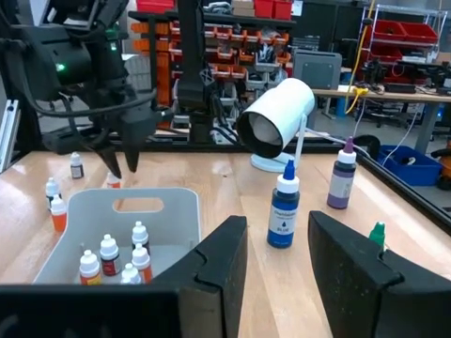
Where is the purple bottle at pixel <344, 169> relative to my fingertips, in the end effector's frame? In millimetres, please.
131 right, 103 down and 331 forward
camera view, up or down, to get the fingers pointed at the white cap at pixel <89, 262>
down
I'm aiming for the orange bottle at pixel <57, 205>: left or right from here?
left
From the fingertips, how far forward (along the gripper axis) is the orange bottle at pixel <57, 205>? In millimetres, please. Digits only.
238
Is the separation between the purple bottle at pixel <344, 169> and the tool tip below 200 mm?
no
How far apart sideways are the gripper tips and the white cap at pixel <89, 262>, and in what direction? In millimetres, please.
163 left
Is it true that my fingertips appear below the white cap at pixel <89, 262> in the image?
no
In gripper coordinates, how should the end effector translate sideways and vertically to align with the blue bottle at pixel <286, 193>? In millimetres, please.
32 right and 95 down
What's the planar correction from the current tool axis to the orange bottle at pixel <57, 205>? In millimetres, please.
247 left and 116 down
